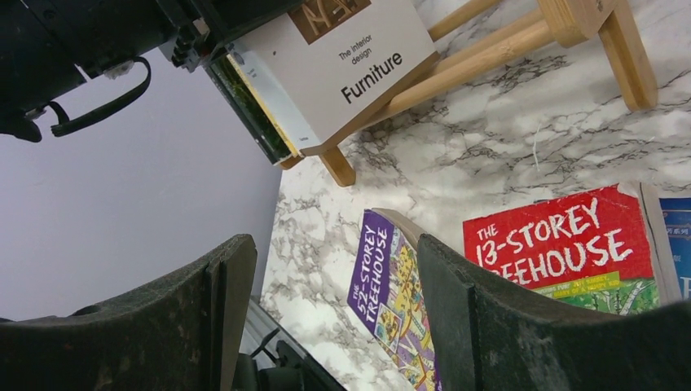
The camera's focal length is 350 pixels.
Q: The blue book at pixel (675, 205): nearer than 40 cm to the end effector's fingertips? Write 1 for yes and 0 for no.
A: 1
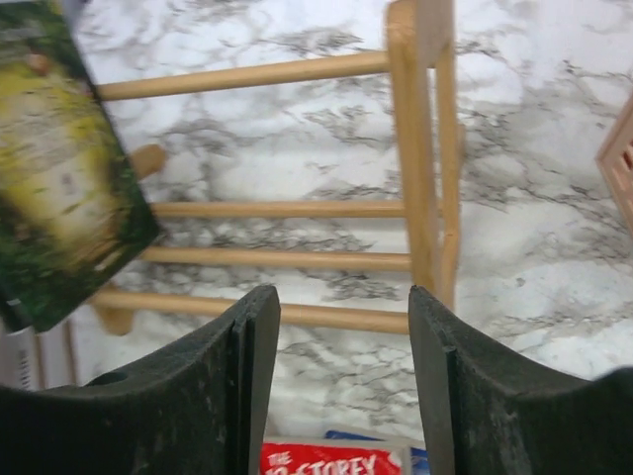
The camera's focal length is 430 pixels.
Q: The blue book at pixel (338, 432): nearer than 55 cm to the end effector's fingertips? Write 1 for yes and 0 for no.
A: 1
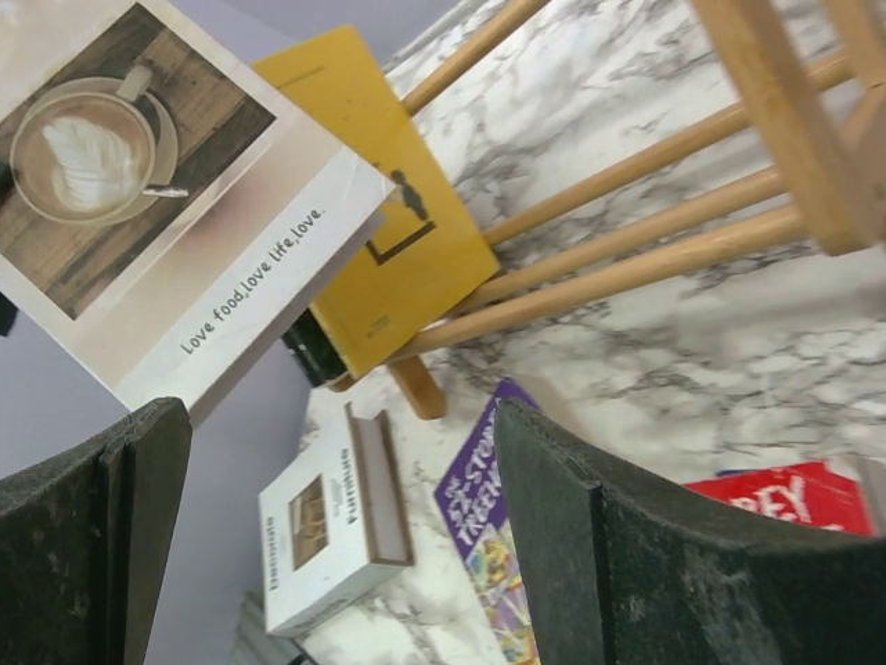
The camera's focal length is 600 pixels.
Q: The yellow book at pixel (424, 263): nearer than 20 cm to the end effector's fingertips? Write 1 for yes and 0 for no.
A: 0
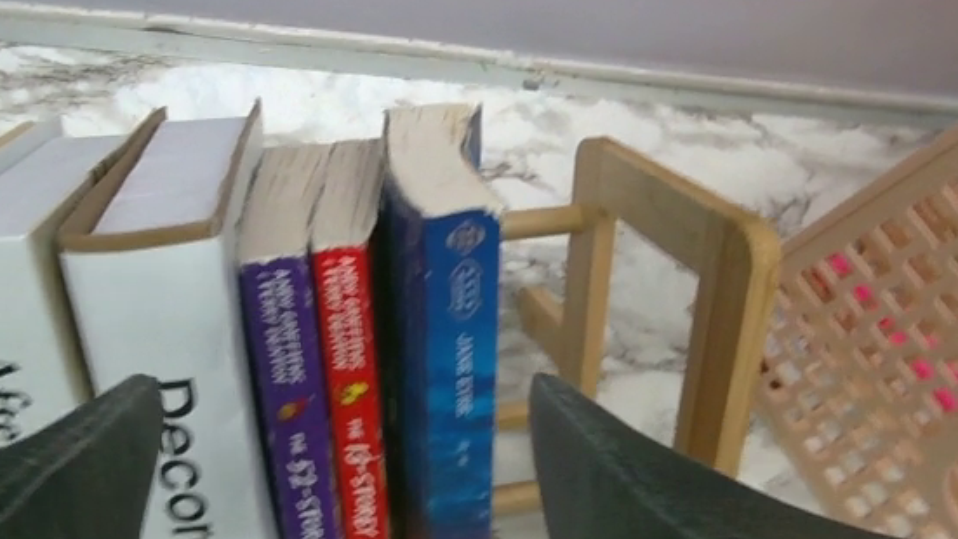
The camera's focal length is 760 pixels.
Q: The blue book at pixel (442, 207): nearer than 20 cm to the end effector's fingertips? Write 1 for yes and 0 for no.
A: 1
